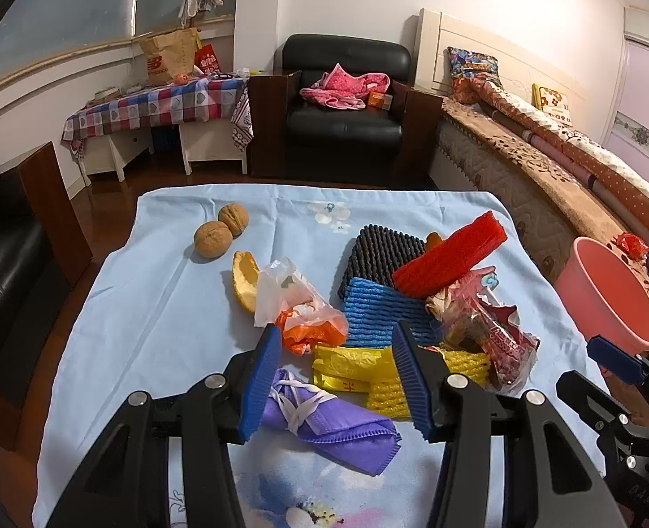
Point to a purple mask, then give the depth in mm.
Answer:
[330,424], 136 mm

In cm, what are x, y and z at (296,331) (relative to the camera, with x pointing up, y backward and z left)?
(-4.2, -16.8, 1.8)

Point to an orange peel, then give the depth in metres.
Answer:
[244,280], 0.231 metres

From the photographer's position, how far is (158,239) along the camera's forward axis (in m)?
0.261

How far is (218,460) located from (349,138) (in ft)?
4.207

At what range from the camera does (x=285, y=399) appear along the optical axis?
0.497 feet

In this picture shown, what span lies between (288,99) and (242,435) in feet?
4.291

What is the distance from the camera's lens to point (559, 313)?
21.9cm

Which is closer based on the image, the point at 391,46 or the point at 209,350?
the point at 209,350

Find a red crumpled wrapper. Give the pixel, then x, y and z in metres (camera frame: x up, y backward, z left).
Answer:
(492, 329), at (-0.044, -0.153, -0.109)

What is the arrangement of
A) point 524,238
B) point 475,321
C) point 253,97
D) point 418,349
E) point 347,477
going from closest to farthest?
1. point 418,349
2. point 347,477
3. point 475,321
4. point 524,238
5. point 253,97

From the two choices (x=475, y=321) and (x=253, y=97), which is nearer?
(x=475, y=321)

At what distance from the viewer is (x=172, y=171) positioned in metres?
1.421

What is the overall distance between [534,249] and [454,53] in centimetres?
145.4

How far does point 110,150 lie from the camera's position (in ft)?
3.939

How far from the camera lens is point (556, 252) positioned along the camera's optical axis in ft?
1.642

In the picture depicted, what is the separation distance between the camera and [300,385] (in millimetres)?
160

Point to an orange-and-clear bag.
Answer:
[299,307]

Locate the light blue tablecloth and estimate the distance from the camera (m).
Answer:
(156,312), 0.206 m

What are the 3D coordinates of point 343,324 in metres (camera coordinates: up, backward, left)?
(-0.039, -0.178, -0.012)

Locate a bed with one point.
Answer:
(581,163)

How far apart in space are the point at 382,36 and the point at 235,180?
4.435 feet

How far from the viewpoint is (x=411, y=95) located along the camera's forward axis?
103.1 centimetres
